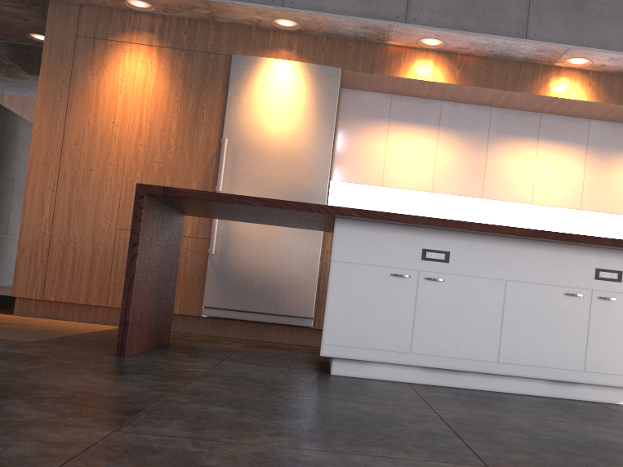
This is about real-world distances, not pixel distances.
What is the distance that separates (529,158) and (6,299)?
4886 millimetres

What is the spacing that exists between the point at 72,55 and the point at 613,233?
5315mm

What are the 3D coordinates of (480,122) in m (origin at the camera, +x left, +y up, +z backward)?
(-1.63, 1.07, -6.92)

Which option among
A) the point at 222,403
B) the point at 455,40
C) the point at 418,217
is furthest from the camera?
the point at 455,40

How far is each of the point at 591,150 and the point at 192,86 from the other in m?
3.79

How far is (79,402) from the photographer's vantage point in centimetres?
252

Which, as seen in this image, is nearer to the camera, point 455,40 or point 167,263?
point 167,263

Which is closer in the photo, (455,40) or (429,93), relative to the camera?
(455,40)

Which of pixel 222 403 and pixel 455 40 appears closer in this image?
pixel 222 403

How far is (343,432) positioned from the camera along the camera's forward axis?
2426 mm

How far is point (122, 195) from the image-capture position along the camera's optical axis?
6363 mm

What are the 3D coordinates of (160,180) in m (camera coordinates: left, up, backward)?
(1.29, 0.45, -6.37)

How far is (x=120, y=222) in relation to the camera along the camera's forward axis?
6.34 m

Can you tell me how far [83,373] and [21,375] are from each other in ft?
0.94

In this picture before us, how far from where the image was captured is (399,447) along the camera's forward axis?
225 centimetres

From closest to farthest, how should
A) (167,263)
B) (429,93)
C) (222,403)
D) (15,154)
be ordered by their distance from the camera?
(222,403), (167,263), (429,93), (15,154)

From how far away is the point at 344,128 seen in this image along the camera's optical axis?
6938 mm

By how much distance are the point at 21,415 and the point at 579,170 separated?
5909 mm

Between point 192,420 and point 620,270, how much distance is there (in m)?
2.84

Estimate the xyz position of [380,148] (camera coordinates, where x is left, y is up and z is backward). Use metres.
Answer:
(-0.65, 0.80, -6.91)

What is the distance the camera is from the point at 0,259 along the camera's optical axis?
8.60m

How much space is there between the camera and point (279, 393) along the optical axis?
322 cm

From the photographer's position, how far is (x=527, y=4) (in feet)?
19.5
